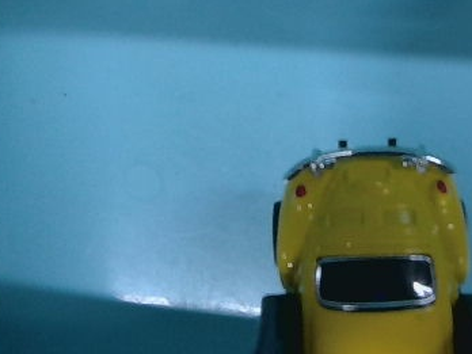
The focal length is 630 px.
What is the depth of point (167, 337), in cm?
23.2
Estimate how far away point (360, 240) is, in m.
0.140
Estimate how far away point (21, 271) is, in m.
0.234
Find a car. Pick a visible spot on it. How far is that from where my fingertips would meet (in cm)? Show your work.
Where the fingertips would meet: at (375, 331), depth ~ 16.0 cm
Car: at (370, 239), depth ~ 14.0 cm
Forward = object depth - fingertip depth = 14.0 - 16.0 = -2.0 cm
Right of the fingertips ~ -0.3 cm
Down from the fingertips ~ -2.8 cm
Distance = sqrt(forward**2 + right**2 + down**2) = sqrt((-2.0)**2 + (-0.3)**2 + (-2.8)**2) = 3.5 cm
